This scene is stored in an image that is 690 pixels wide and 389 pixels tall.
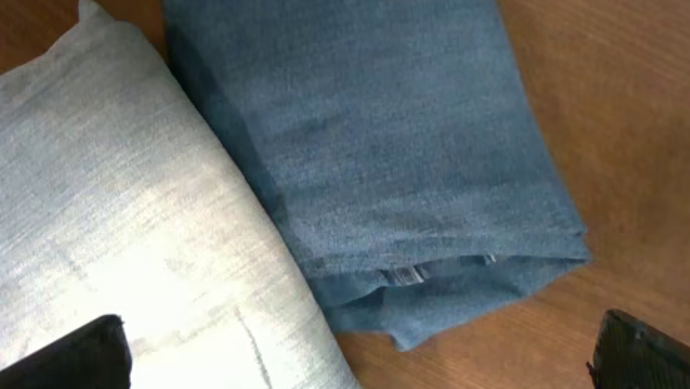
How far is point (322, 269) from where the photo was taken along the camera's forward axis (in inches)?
9.19

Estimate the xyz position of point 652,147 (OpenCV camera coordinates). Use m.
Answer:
(0.195, -0.030, 0.294)

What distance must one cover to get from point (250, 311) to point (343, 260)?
0.05 metres

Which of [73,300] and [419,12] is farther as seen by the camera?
[419,12]

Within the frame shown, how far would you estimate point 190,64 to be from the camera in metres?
0.25

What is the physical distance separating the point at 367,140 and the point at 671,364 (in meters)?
0.18

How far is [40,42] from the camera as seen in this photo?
0.999 feet

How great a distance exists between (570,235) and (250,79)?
18.0 centimetres

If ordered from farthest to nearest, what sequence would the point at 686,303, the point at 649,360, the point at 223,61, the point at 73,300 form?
the point at 686,303 > the point at 223,61 > the point at 73,300 > the point at 649,360

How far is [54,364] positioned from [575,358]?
0.27m

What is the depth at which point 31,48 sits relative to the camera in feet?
1.00

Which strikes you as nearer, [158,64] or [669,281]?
[158,64]

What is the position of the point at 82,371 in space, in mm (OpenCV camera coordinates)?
(-44, 29, 83)

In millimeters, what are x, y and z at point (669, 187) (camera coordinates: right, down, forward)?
(203, -4, 289)

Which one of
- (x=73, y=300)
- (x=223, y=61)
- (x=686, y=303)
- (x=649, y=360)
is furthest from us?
(x=686, y=303)

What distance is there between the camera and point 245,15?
25.0cm

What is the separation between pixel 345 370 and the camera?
0.731 ft

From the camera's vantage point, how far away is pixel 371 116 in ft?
0.78

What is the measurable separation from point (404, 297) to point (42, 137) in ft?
0.63

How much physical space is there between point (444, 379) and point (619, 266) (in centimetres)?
12.4

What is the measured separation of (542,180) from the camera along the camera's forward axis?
0.24 metres

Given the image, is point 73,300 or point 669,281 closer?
point 73,300

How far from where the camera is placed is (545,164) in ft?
0.79
